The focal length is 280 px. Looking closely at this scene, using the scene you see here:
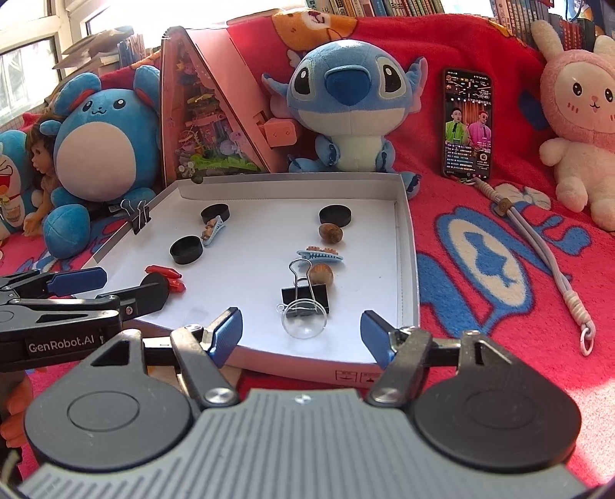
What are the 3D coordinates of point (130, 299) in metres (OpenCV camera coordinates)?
(-0.110, 0.035, 0.156)

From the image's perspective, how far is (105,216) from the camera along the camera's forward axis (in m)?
0.387

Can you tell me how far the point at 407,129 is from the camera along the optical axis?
367 millimetres

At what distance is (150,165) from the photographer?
1.201 feet

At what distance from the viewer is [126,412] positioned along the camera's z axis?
4.4 centimetres

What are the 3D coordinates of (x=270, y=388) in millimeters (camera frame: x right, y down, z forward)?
(-21, 93, 167)

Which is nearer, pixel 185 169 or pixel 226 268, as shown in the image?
pixel 226 268

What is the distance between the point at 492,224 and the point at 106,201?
1.742 feet

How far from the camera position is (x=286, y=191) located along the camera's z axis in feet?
1.116

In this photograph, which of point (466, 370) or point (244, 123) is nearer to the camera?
point (466, 370)

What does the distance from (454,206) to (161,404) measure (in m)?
0.334

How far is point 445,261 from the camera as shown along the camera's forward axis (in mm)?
231

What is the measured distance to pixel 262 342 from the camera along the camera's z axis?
7.58 inches

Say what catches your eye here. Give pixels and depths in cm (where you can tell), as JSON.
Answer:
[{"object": "pink rabbit plush", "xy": [577, 127]}, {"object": "grey lanyard", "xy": [552, 263]}, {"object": "doll", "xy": [39, 169]}, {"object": "propped phone", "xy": [467, 123], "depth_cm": 33.0}, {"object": "shallow white cardboard tray", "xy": [408, 246], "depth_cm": 21.9}, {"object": "red patterned blanket", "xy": [481, 269], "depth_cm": 21.6}]

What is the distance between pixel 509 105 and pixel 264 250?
41.4cm

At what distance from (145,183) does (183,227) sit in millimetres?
132

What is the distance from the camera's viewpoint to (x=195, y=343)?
8.0cm

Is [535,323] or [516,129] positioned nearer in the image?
[535,323]
